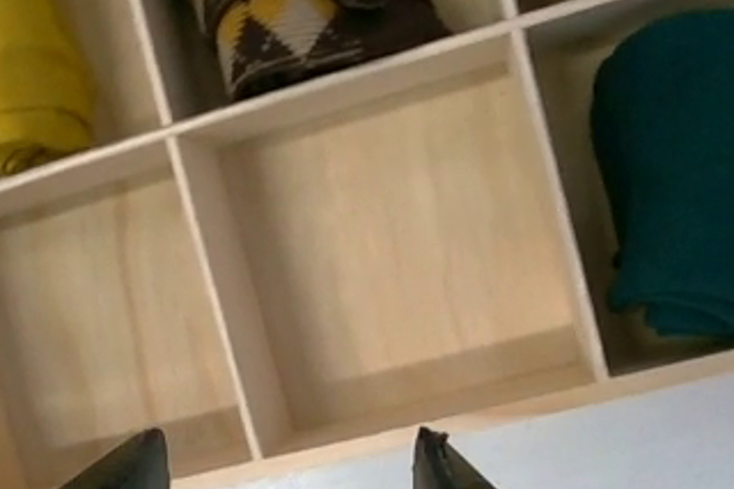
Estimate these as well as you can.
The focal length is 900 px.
forward gap from the jaw tips along the gripper's pointing direction to the teal fabric at (696, 95):
0.136 m.
the teal fabric at (696, 95) horizontal side vs hand:
Right.
